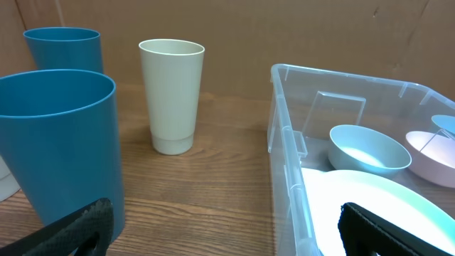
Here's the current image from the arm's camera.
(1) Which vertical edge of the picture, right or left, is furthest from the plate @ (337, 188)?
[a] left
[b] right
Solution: a
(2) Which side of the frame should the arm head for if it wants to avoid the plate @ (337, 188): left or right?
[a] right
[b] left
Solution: b
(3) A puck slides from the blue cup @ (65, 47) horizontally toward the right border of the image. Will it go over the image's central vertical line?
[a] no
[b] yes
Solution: b
